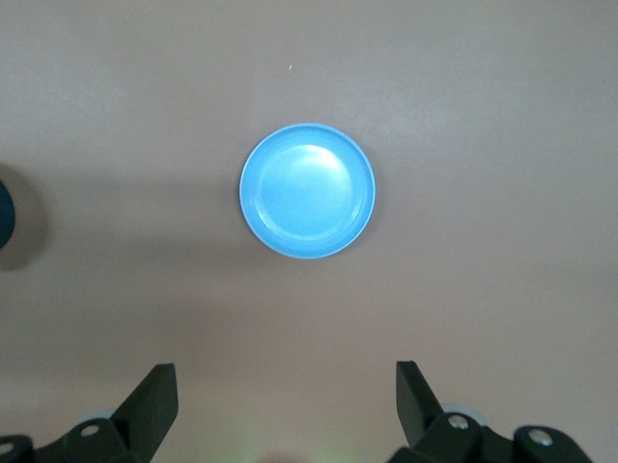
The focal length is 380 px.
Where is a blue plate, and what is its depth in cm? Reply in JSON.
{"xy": [307, 190], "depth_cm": 56.1}
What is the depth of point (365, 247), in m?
0.583
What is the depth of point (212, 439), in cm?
66.5
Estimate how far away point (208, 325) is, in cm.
61.6
